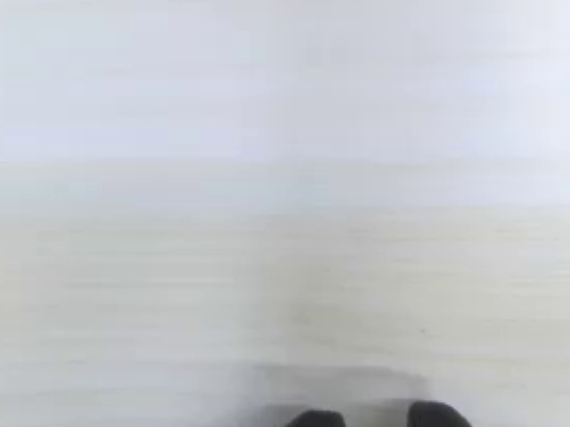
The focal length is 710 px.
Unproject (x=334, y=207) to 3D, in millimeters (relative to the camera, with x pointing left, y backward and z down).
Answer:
(-9, -131, -1)

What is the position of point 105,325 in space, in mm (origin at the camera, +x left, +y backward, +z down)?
(34, -134, 21)

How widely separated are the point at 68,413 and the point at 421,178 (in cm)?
8.0

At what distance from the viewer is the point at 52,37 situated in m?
0.14

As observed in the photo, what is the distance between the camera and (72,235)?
0.443 ft

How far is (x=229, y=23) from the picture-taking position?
131mm

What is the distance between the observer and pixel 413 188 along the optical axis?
12.9 centimetres

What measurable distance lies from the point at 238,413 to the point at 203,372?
0.01m

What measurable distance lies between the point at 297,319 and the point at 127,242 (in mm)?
35

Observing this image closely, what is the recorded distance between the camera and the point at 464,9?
0.419 feet

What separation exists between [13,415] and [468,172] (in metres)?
0.10

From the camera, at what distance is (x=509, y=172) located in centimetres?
12.8

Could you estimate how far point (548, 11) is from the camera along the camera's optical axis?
0.13 metres

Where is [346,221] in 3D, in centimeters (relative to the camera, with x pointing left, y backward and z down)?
(-1.1, -13.0, 0.1)

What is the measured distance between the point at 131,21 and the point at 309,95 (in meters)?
0.04

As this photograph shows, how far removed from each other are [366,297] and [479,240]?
0.02 m

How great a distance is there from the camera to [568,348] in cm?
12.7

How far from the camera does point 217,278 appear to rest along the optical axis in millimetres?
132
